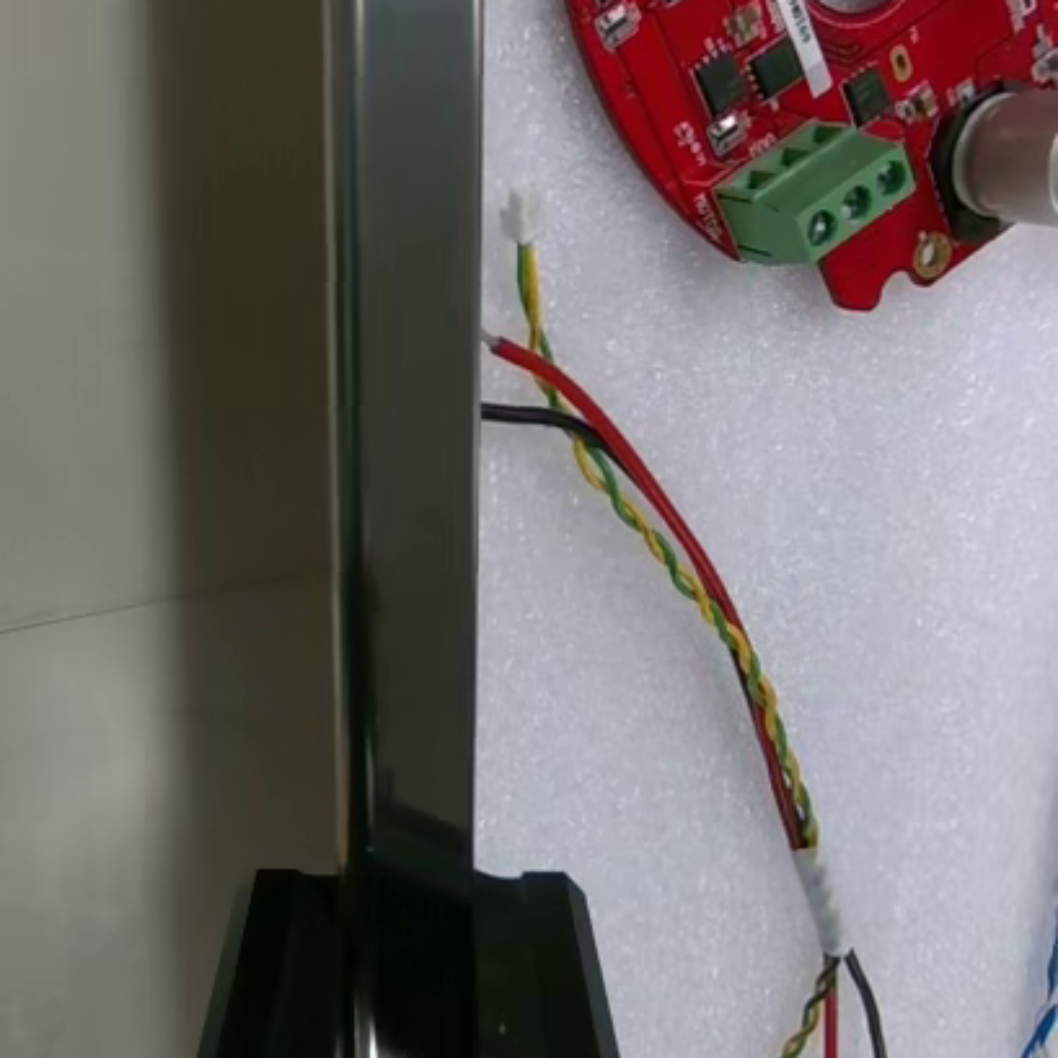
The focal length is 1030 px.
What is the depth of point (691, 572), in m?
0.16
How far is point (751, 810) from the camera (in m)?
0.18
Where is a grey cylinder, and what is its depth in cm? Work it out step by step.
Position in the image: (1004, 156)
Edge pixels: (1004, 94), (1004, 221)
Apparent size = 221 - 94 = 127 px
Physical size ≈ 1.8 cm
Distance from the camera = focal length · physical size / apparent size = 1030 · 1.8 / 127 = 14.6 cm
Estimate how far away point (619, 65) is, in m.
0.13
